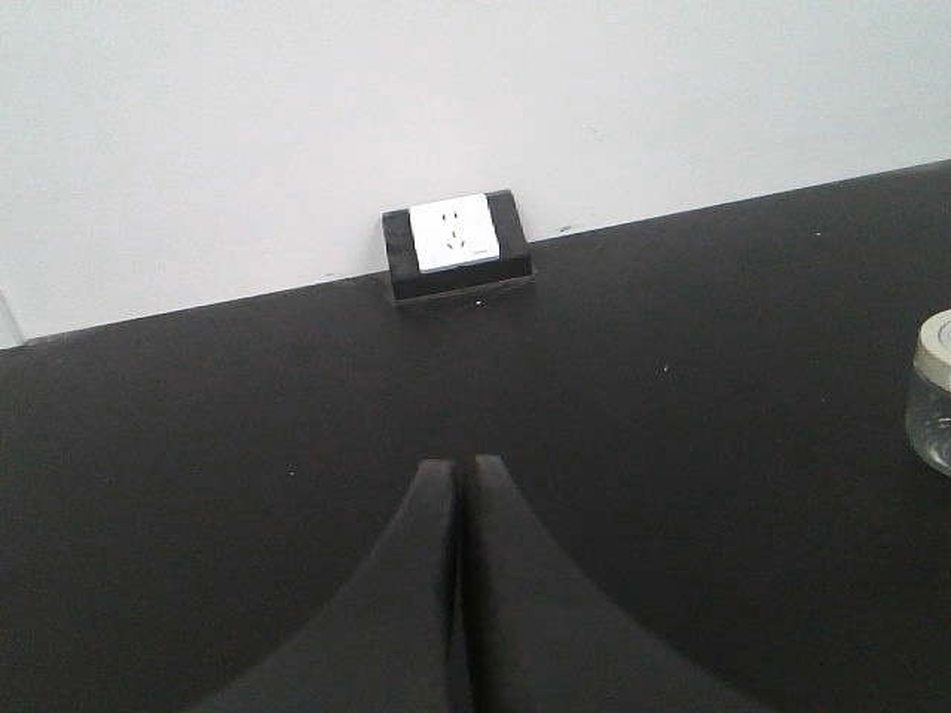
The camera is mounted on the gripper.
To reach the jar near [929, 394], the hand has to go right.
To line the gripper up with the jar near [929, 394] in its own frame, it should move 262 millimeters right and 113 millimeters down.
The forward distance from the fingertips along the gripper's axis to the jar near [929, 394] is 254 millimeters.
